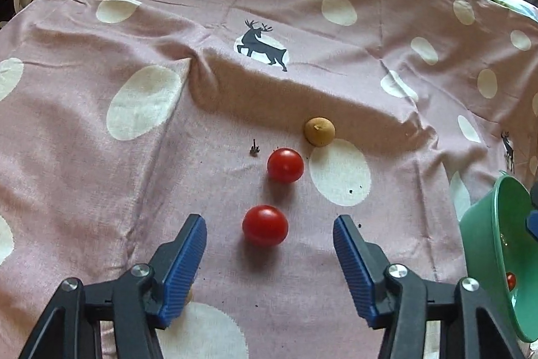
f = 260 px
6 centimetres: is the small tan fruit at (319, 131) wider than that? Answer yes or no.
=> no
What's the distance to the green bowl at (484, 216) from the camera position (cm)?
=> 18.2
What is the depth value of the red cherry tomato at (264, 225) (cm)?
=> 15.9
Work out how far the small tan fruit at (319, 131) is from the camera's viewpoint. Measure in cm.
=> 22.5
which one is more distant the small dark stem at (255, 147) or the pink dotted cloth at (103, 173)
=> small dark stem
